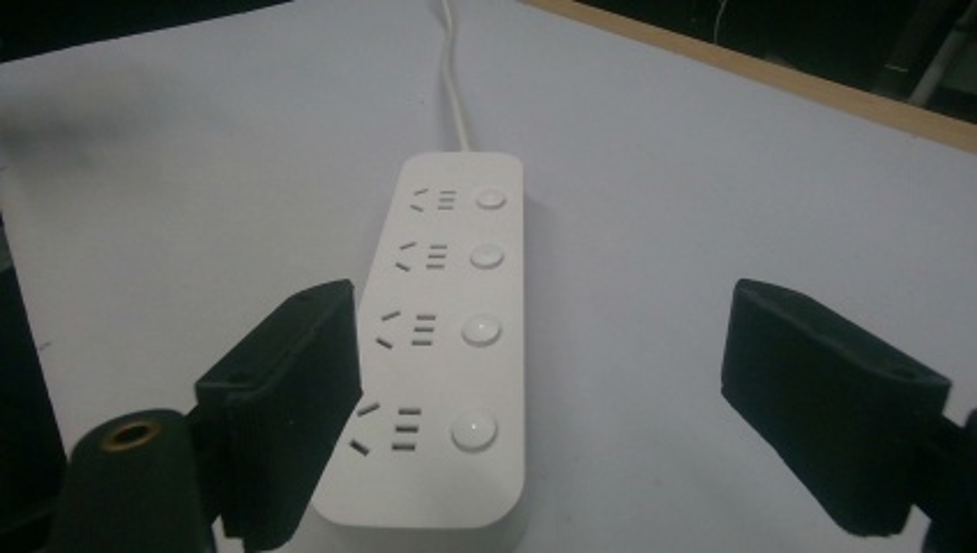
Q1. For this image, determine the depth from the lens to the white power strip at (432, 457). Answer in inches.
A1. 6.2 in

